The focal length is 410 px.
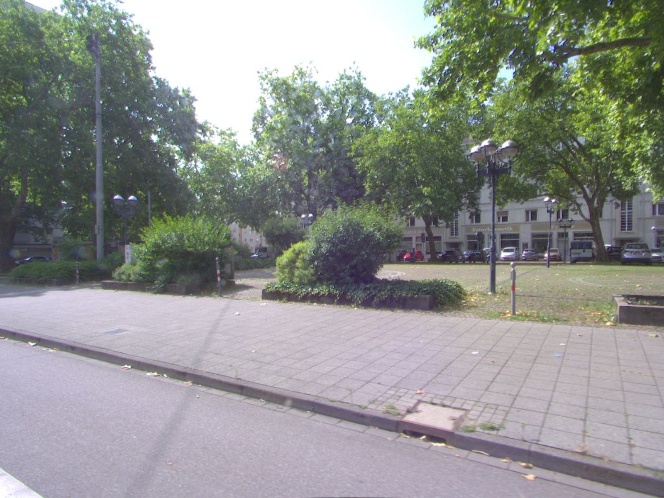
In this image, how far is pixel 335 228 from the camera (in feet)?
33.8

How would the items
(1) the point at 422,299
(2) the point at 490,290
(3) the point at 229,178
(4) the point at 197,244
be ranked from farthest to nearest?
1. (3) the point at 229,178
2. (4) the point at 197,244
3. (2) the point at 490,290
4. (1) the point at 422,299

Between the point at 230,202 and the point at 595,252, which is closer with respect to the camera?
the point at 595,252

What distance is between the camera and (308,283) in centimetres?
1053

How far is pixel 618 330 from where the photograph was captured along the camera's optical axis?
6.40 meters

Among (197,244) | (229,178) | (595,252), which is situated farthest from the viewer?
(229,178)

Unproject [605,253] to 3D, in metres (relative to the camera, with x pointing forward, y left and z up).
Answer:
(34.69, -23.92, -0.41)

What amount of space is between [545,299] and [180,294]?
10.4 meters

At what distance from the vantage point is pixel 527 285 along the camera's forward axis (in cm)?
1266

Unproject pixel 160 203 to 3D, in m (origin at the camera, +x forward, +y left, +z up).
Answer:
(36.18, 14.91, 3.74)

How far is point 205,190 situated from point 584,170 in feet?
138

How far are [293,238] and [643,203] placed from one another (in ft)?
144

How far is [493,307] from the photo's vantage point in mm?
8705

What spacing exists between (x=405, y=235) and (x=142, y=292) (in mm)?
9179

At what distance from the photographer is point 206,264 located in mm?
14076

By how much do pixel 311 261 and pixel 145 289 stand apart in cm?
676

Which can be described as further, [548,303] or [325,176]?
[325,176]

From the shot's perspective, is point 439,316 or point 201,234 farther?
point 201,234

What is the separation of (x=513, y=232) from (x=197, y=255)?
52.2 m

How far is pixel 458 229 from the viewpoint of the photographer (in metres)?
60.8

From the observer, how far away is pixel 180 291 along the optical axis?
1308 centimetres

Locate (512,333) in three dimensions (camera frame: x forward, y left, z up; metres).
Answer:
(6.49, -2.94, -1.32)

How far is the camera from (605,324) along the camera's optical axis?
6782 mm
